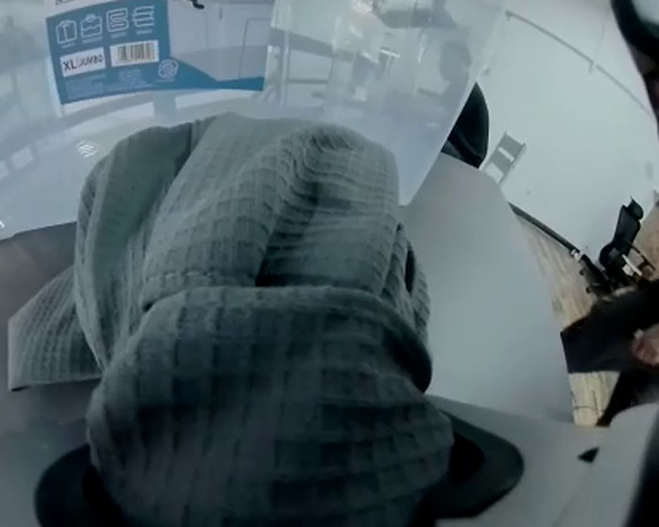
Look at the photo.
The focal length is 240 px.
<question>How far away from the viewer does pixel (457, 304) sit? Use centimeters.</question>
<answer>About 21.1 cm</answer>
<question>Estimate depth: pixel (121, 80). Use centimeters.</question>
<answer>About 9.3 cm</answer>
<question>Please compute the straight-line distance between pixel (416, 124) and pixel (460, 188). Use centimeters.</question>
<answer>About 26.8 cm</answer>
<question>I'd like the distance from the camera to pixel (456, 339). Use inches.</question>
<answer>About 7.2 in</answer>
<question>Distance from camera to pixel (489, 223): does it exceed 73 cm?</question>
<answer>No</answer>
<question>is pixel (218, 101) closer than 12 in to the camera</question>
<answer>Yes</answer>
